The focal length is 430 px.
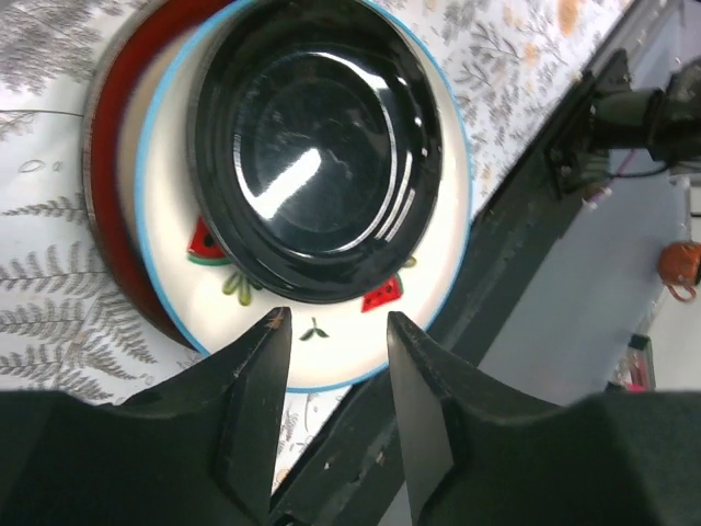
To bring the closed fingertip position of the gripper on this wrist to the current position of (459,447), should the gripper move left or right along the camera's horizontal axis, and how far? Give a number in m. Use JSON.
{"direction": "right", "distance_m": 0.017}

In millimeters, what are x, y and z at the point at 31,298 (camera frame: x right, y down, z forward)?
(-136, 14, 186)

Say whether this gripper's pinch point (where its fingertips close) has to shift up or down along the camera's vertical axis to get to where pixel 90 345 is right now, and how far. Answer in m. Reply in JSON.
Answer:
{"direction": "down", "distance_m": 0.020}

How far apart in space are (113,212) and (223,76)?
72mm

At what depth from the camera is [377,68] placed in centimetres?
22.7

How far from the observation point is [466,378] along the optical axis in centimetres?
8.6

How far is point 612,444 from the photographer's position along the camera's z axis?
0.102 ft

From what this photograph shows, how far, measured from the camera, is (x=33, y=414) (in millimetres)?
33

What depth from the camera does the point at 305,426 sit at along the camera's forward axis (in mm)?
302

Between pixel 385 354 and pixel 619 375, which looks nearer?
pixel 385 354

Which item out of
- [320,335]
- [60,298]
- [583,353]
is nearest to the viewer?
[60,298]

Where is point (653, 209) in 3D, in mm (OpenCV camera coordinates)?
(510, -93, 695)

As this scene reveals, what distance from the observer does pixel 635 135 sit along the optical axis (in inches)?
17.33

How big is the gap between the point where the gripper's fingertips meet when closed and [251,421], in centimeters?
6.8

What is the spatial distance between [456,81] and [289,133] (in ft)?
0.61

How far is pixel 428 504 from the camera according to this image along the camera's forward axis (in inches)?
3.00

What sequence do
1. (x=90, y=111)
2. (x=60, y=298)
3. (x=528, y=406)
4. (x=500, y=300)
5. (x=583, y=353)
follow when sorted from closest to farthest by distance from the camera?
(x=528, y=406) < (x=90, y=111) < (x=60, y=298) < (x=500, y=300) < (x=583, y=353)

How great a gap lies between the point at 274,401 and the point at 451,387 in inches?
2.00

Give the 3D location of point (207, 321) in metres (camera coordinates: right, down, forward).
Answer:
(-0.062, 0.025, 0.199)

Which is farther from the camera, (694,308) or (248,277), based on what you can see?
(694,308)

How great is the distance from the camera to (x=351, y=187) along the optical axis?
0.24 metres

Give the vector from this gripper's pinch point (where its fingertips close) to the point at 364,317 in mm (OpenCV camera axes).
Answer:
(15, 13, 114)

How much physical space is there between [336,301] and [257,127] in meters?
0.09

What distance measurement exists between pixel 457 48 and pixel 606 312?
1.660ft

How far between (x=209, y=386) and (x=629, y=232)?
731mm

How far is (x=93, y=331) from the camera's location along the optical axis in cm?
20.4

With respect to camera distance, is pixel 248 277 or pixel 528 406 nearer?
pixel 528 406
